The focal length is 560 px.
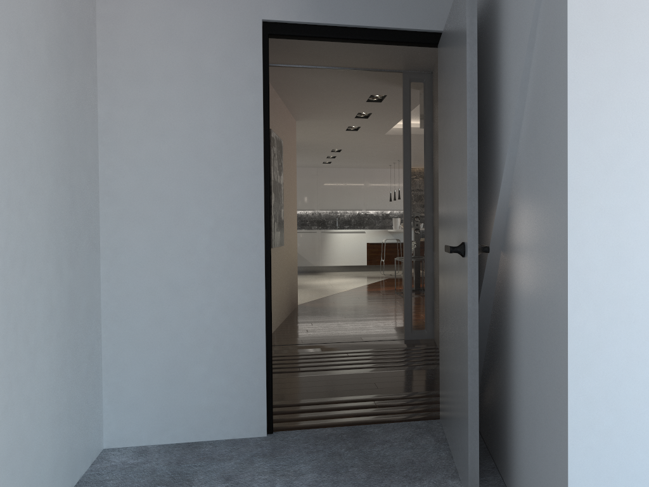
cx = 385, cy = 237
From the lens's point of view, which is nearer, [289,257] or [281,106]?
[281,106]

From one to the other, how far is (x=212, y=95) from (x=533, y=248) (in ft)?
5.82

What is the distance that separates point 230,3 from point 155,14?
14.1 inches

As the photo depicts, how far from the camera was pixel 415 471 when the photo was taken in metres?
2.40

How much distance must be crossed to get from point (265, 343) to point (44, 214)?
118 cm

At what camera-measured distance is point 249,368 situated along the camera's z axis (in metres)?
2.80

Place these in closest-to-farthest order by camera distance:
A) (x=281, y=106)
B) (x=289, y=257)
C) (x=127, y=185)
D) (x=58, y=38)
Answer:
(x=58, y=38)
(x=127, y=185)
(x=281, y=106)
(x=289, y=257)

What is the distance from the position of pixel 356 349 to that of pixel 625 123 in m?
3.65

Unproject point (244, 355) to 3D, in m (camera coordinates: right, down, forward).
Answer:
(-0.71, 0.59, 2.79)

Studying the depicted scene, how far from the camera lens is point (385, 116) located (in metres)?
7.31

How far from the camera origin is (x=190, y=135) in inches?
107

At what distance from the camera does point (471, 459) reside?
6.90ft

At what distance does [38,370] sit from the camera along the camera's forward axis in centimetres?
196

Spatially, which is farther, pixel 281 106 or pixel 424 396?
pixel 281 106

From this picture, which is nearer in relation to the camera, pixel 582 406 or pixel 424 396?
pixel 582 406

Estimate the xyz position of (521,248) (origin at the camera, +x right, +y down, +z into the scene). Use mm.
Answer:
(485, 37, 1995)

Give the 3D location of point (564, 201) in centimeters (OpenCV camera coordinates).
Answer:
(49, -10, 153)

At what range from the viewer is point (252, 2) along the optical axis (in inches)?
109

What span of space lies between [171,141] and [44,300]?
1002mm

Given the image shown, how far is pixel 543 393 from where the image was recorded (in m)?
1.74

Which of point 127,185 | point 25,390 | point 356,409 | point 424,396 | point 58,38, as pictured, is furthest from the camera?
point 424,396

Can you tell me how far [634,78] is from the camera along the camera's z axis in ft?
4.92

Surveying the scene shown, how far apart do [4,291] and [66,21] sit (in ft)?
3.86
